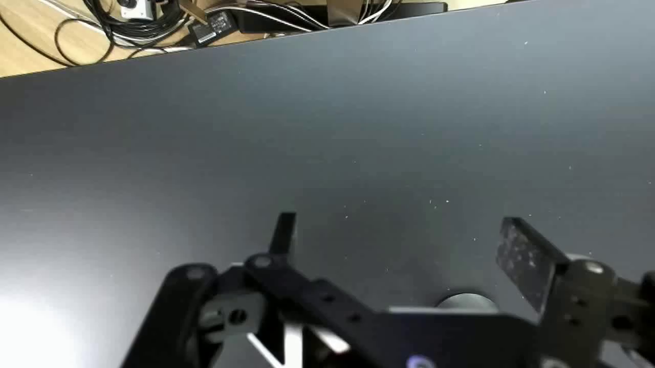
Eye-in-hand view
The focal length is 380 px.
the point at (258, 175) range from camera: 0.45m
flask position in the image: Not in this picture
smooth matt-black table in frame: Yes
